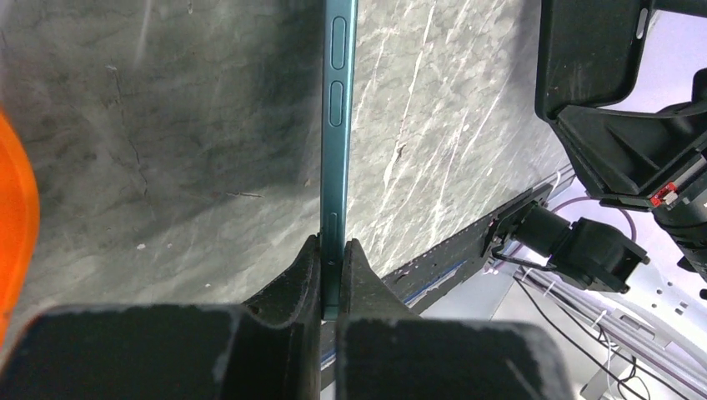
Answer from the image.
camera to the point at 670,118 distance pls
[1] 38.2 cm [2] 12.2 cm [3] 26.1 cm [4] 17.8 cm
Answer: 3
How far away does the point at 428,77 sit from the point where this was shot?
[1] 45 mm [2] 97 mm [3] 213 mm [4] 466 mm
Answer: 3
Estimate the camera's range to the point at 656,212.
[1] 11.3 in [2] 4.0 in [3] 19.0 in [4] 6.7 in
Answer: 1
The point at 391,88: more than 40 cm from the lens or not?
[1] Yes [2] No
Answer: 2
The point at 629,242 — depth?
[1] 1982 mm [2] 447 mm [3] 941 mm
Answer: 2
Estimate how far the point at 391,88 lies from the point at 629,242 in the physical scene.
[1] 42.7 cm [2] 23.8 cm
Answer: 1
